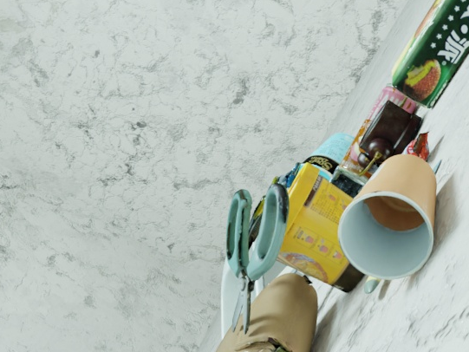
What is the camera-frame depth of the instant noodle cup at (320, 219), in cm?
88.9
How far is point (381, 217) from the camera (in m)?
0.656
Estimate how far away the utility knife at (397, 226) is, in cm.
77.2
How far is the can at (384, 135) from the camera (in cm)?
117.1
